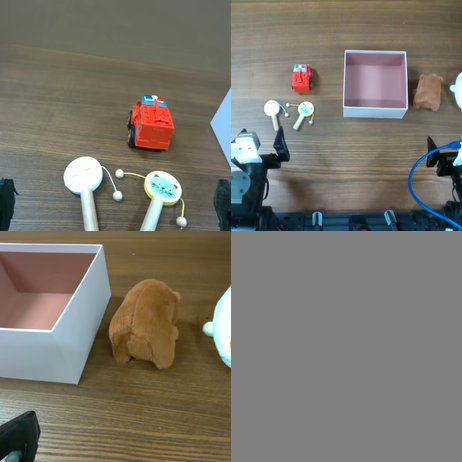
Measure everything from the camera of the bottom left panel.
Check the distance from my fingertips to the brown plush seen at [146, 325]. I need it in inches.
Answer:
5.6 inches
